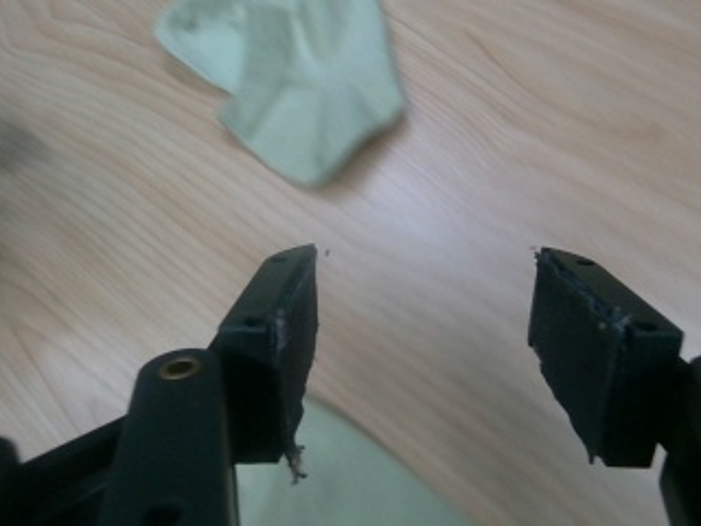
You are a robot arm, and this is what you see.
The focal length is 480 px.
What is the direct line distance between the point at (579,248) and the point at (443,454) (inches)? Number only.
3.7
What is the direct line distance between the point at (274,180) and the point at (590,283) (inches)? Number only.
5.9
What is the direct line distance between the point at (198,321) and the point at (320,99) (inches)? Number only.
4.2
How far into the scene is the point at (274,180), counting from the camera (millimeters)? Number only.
208
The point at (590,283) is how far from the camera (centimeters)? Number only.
8.5
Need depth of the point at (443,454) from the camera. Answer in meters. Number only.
0.162
